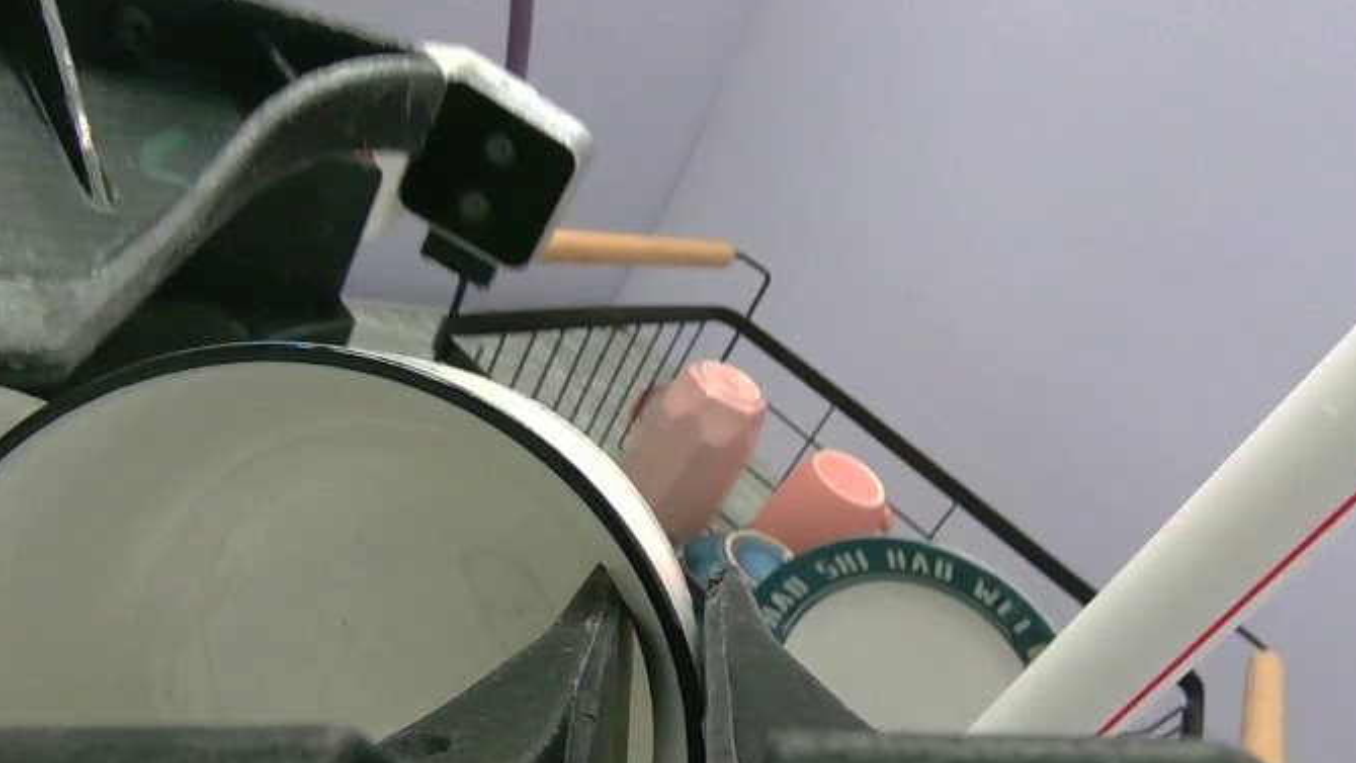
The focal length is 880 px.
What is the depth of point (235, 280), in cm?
20.8
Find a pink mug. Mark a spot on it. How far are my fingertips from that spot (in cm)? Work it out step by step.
Where the fingertips would meet: at (672, 586), depth ≈ 14.9 cm
Pink mug: at (824, 509), depth ≈ 58.1 cm
Ahead = object depth − fingertip depth = 58.1 − 14.9 = 43.2 cm
Right of the fingertips ≈ 8.4 cm
Down from the fingertips ≈ 0.3 cm
Straight-line distance = √(ahead² + right² + down²) = √(43.2² + 8.4² + 0.3²) = 44.0 cm
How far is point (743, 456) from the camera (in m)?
0.61
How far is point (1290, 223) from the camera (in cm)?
56.6
